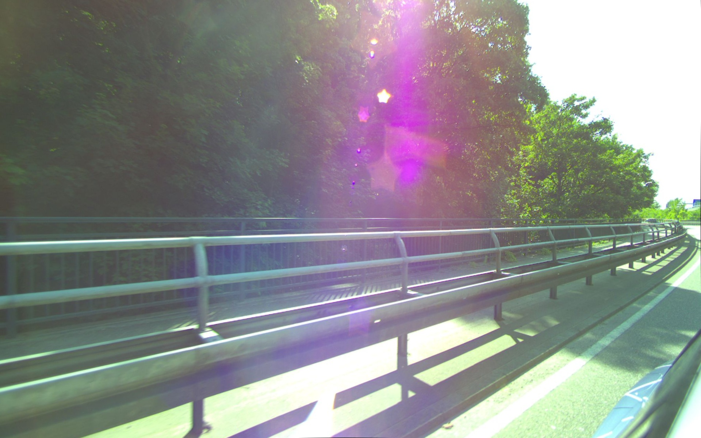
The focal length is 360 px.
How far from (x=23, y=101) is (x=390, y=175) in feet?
37.2

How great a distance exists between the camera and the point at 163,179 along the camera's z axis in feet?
25.3

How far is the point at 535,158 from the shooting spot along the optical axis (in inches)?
1148

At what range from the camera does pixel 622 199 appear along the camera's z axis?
24074 millimetres

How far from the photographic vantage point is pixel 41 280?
22.5ft

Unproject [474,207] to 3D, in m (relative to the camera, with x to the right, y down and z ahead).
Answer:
(6.78, -0.38, 19.06)

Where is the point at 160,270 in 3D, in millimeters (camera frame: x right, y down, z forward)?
(-3497, 1003, 6824)

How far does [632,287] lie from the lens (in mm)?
7062

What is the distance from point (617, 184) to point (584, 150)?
3321 millimetres

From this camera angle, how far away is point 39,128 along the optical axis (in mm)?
6994

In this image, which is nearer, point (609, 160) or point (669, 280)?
point (669, 280)

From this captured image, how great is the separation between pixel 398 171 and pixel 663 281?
937 cm

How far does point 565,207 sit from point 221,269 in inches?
1012

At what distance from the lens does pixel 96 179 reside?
7.25 meters

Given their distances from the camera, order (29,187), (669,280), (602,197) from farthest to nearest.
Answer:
(602,197) > (669,280) > (29,187)

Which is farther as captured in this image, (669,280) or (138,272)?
(669,280)

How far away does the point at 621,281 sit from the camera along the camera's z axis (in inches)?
303

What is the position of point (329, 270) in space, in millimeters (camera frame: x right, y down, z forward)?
(-568, 1924, 12966)

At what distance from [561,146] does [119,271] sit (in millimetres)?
30003

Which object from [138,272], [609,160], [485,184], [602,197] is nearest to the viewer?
[138,272]

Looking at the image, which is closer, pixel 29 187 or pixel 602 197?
pixel 29 187

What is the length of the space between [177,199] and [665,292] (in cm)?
1119

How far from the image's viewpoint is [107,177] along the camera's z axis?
25.8 feet
